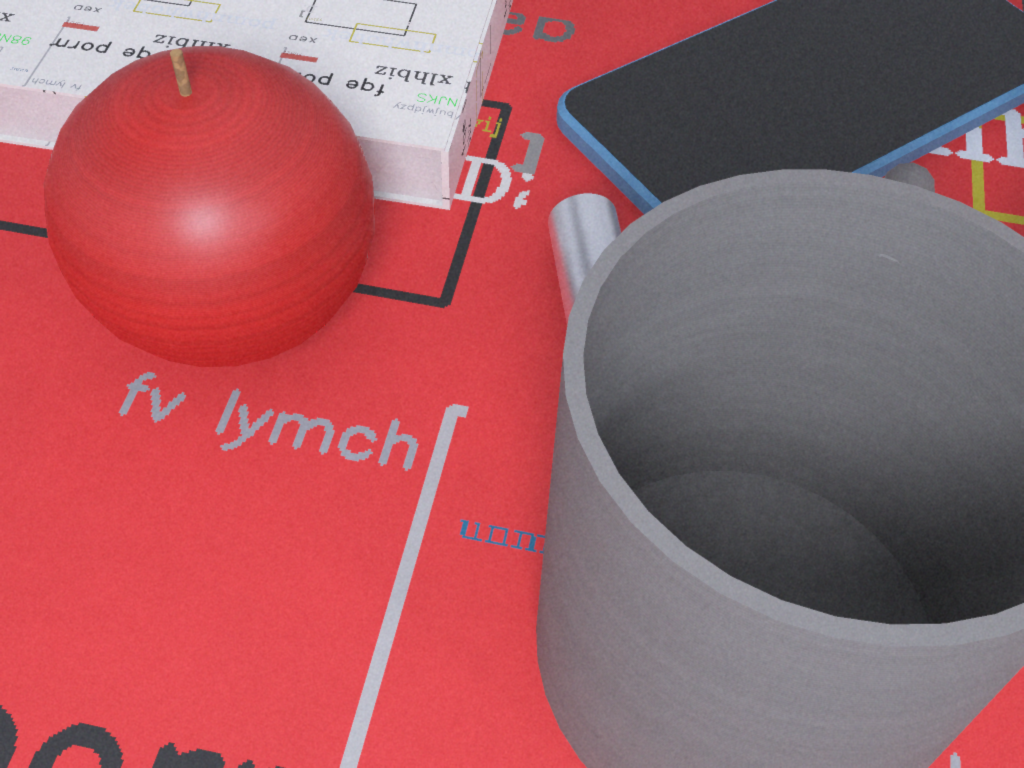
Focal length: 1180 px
Prompt: What's the length of the vector from the mug at (795, 471) to the surface at (752, 589)?
1. 12 cm
2. 25 cm
Response: 1

Prompt: Which is the far one, the mug at (795, 471) or the surface at (711, 28)?
1. the surface at (711, 28)
2. the mug at (795, 471)
Response: 1

Prompt: Which sits further from the lens, the surface at (826, 493) or the surface at (990, 627)?
1. the surface at (826, 493)
2. the surface at (990, 627)
Response: 1

Prompt: What's the depth of the surface at (752, 589) in this frame?
1. 15 cm
2. 5 cm
3. 7 cm
4. 11 cm
Response: 1

Prompt: Would the surface at (736, 365) be farther from the viewpoint than the surface at (853, 143)?
1. No
2. Yes
Response: 1

Prompt: Guess how far the surface at (780, 442) is from the lens.
1. 16 cm
2. 10 cm
3. 26 cm
4. 42 cm
Response: 3

Prompt: How distant is the surface at (736, 365) from the surface at (853, 143)?
1. 48 cm
2. 12 cm
3. 6 cm
4. 24 cm
Response: 2

Prompt: Distance, the surface at (826, 493) to the surface at (990, 627)?
1. 6 cm
2. 12 cm
3. 21 cm
Response: 2

